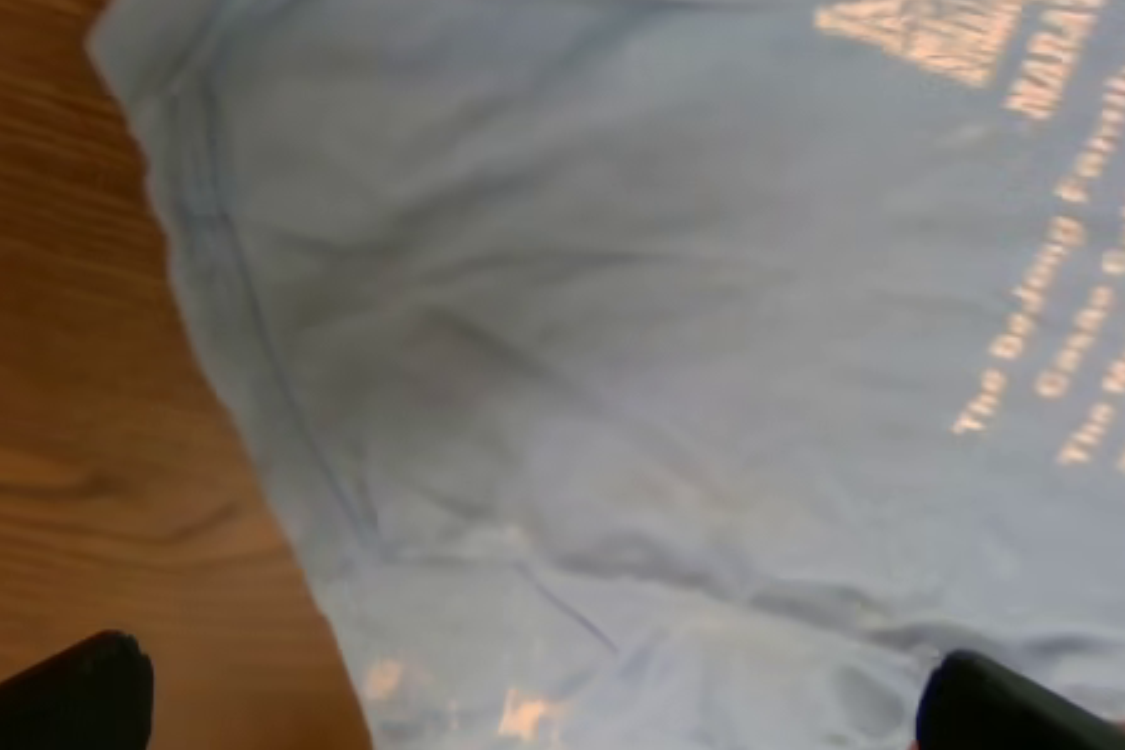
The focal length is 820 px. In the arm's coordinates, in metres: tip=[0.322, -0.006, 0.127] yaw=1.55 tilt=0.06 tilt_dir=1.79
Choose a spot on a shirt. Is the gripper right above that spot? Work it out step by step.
Shirt: at (743, 313)
Where the gripper would land: (509, 290)
Error right in the picture: about 0.066 m
Error up in the picture: about -0.008 m
Picture right, in the arm's axes = (cos(yaw), sin(yaw)) = (cos(1.55), sin(1.55)) = (0.021, 1.000)
Picture up, in the arm's axes = (-sin(yaw), cos(yaw)) = (-1.000, 0.021)
Move = error right * picture right + error up * picture up = 0.066 * (0.021, 1.000) + (-0.008) * (-1.000, 0.021) = (0.009, 0.066) m
New position = tip + move = (0.322, -0.006) + (0.009, 0.066) = (0.331, 0.060) m
Distance to move = sqrt(0.009^2 + 0.066^2) = 0.067 m
Lined up (within 0.02 m)? 0.067 >= 0.02, so no
